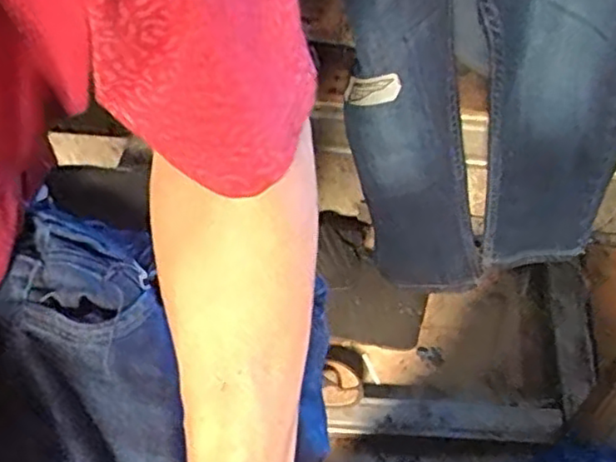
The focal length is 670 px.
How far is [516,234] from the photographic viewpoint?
0.680m

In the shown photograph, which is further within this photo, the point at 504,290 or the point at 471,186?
the point at 504,290

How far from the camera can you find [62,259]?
0.407m

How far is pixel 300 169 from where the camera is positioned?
319mm

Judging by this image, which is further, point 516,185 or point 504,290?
point 504,290

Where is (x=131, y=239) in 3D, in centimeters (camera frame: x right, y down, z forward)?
(-10.6, 0.6, 42.8)

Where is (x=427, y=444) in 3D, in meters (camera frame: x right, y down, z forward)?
(0.228, 0.408, 1.238)

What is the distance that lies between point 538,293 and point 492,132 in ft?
2.659

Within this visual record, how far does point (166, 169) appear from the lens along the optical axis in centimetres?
32.7

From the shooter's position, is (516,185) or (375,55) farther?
(516,185)

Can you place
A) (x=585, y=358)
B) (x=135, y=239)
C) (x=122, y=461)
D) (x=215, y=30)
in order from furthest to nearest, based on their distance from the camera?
(x=585, y=358) > (x=135, y=239) > (x=122, y=461) > (x=215, y=30)

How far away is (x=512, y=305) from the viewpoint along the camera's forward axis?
133.2 centimetres

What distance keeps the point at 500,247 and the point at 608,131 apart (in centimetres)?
16.3

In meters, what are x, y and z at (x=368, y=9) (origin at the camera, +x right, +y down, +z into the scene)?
(0.051, -0.182, 0.557)

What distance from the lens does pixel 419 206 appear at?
2.156ft

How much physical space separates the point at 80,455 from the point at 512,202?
459 millimetres

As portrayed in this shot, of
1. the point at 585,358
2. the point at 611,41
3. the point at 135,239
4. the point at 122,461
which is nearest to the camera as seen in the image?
the point at 122,461

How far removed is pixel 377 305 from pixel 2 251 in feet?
3.438

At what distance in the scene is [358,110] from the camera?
1.967 ft

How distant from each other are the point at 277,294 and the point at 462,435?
1048 mm

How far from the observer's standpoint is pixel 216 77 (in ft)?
0.848

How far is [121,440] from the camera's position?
1.209 ft

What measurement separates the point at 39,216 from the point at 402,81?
1.002 feet
